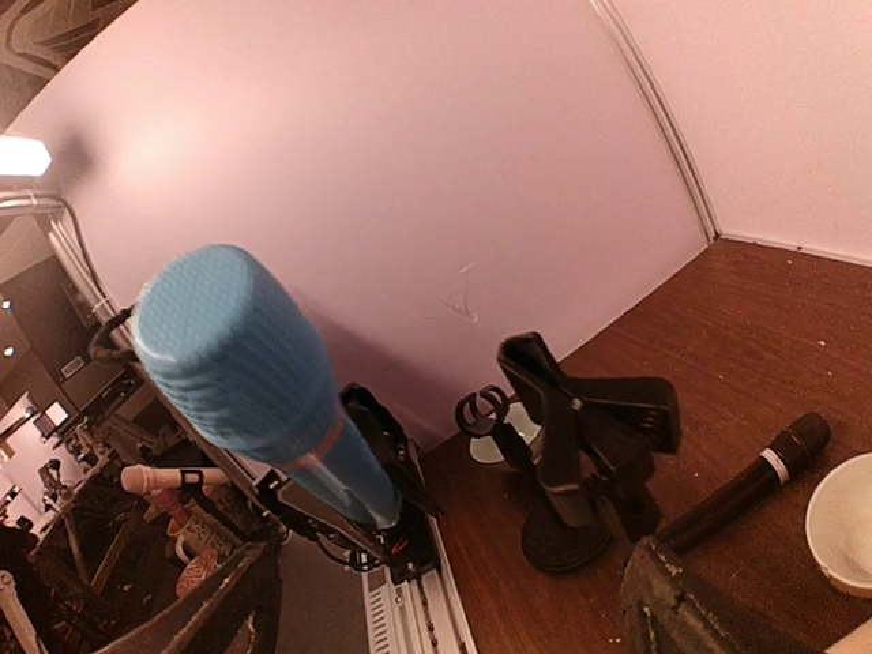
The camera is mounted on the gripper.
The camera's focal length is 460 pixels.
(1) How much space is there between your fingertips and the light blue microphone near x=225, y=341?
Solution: I estimate 3 in.
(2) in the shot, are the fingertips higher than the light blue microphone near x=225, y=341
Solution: No.
